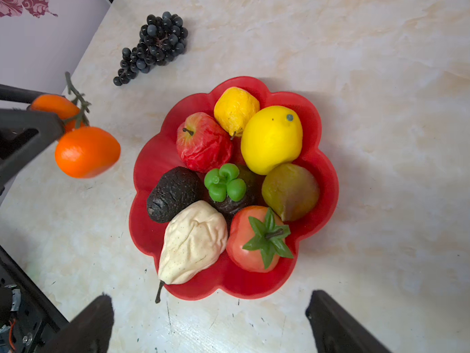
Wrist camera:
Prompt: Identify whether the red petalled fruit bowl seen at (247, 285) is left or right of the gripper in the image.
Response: right

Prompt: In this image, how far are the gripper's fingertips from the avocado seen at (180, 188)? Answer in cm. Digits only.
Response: 18.4

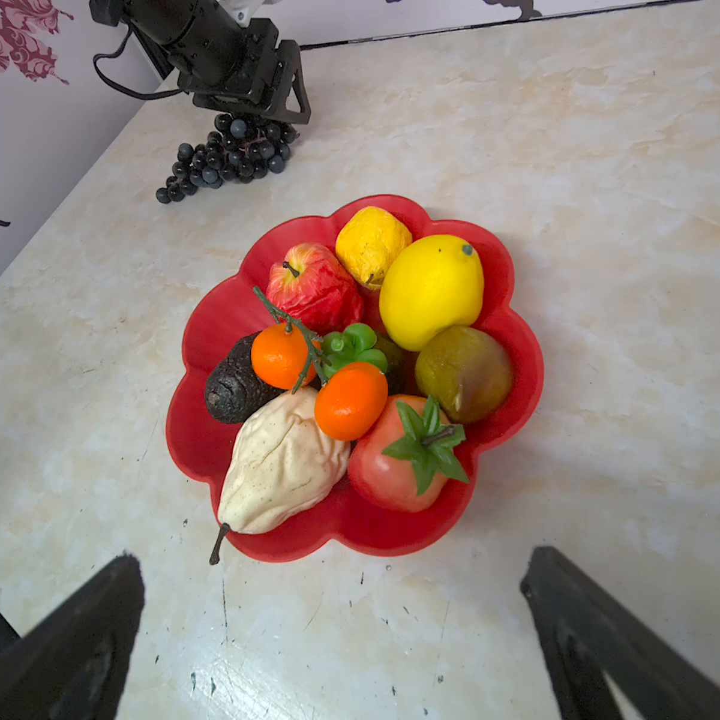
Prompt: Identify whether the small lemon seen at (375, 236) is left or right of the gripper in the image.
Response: right

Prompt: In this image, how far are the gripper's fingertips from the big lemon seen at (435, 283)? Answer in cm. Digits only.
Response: 17.5

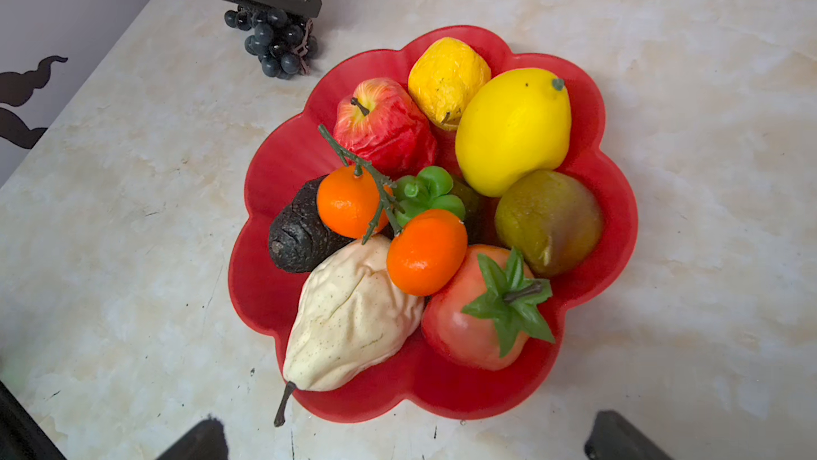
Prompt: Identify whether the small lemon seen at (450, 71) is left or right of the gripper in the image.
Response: right

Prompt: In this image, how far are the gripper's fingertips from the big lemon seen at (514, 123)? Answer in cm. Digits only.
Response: 15.7

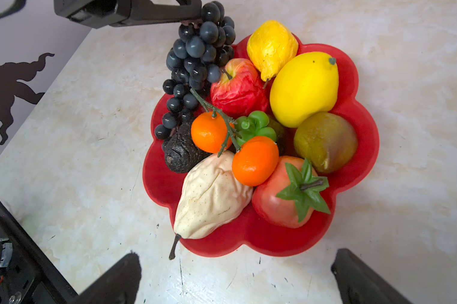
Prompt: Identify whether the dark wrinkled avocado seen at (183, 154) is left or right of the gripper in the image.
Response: left

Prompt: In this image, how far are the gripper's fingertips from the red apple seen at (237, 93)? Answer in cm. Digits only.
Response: 17.2

